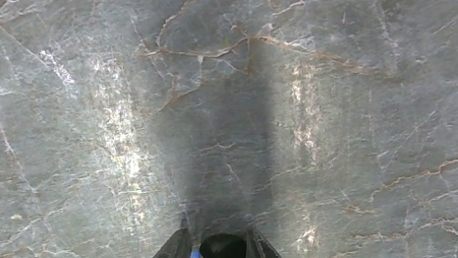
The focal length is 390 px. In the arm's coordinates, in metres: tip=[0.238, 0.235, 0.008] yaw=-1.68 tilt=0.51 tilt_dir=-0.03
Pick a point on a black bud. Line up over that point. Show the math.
Black bud: pixel (224, 252)
Going straight down, the gripper lands at: (217, 238)
Gap right in the picture: about 0.003 m
Gap up in the picture: about -0.005 m
Picture right, in the arm's axes = (cos(yaw), sin(yaw)) = (cos(-1.68), sin(-1.68)) = (-0.109, -0.994)
Picture up, in the arm's axes = (-sin(yaw), cos(yaw)) = (0.994, -0.109)
Move = gap right * picture right + gap up * picture up = 0.003 * (-0.109, -0.994) + (-0.005) * (0.994, -0.109) = (-0.005, -0.002) m
New position = tip + move = (0.238, 0.235) + (-0.005, -0.002) = (0.233, 0.233) m
Distance to move = sqrt((-0.005)^2 + (-0.002)^2) = 0.005 m
Already lined up (within 0.02 m)? 0.005 < 0.02, so yes
